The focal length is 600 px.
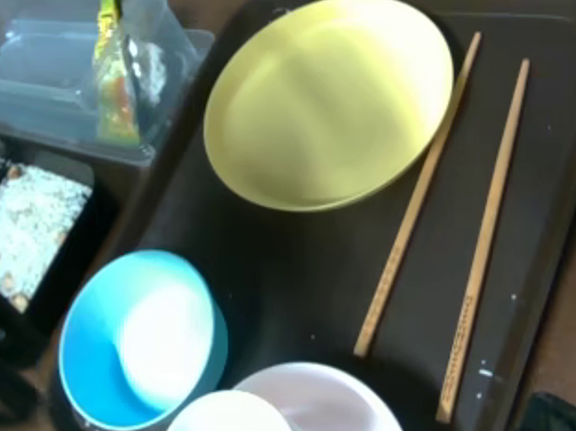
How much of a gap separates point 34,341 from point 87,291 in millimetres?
143

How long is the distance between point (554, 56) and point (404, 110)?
0.314 ft

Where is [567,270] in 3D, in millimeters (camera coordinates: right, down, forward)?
(151, 31, 351)

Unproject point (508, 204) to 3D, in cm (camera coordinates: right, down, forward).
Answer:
(12.9, -0.6, 37.6)

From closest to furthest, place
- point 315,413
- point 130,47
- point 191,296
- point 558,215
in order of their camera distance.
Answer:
point 315,413 < point 558,215 < point 191,296 < point 130,47

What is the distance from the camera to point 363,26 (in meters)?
0.470

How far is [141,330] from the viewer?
0.426 meters

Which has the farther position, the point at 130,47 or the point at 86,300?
the point at 130,47

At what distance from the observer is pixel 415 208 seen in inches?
15.48

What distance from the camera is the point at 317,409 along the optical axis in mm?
321

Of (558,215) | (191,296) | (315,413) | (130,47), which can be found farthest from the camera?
(130,47)

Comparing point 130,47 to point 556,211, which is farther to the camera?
point 130,47

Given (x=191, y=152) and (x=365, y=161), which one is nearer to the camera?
(x=365, y=161)

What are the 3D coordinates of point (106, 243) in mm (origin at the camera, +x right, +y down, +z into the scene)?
(-149, 23, 478)

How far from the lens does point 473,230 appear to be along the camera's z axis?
0.377 m

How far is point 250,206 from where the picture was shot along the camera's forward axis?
44.2 cm

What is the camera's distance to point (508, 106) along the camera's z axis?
40.5 centimetres

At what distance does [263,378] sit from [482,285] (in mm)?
136

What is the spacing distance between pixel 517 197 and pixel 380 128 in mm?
102

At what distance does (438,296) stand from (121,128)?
0.294m

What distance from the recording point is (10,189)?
55.1 centimetres

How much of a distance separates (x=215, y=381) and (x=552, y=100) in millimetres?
275

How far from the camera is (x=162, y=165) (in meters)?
0.489
